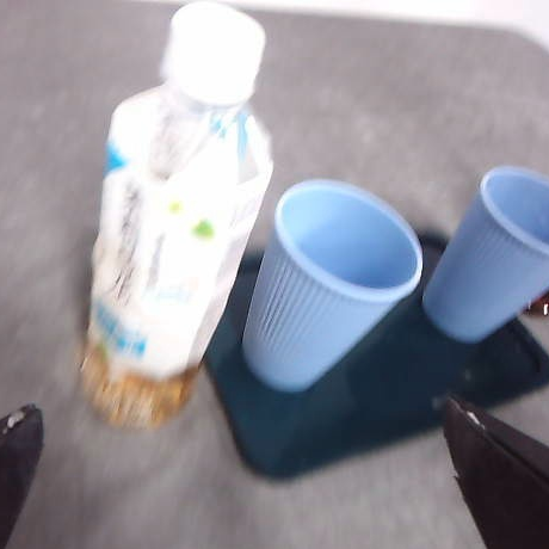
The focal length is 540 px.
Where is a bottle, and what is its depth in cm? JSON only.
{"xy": [190, 166], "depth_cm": 18.4}
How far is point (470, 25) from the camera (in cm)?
89.0
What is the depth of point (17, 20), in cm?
52.3
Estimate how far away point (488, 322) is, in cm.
39.5
